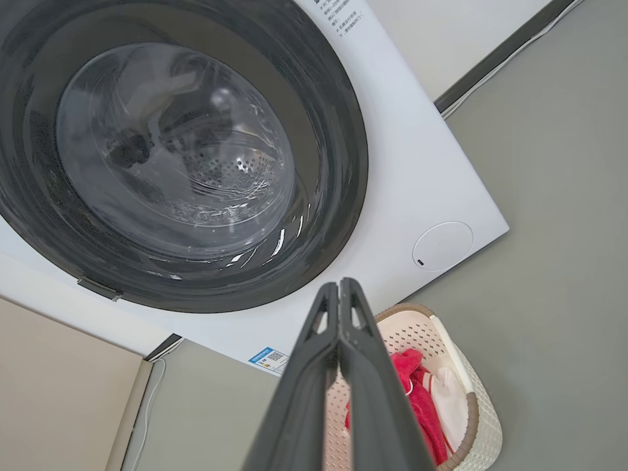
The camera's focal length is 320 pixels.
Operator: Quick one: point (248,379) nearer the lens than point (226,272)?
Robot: no
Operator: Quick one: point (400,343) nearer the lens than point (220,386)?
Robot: yes
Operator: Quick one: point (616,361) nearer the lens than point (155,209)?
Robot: yes
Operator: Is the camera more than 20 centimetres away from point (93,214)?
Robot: yes
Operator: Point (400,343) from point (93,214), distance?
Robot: 50.2 centimetres
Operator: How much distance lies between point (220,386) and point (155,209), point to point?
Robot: 67.1 centimetres
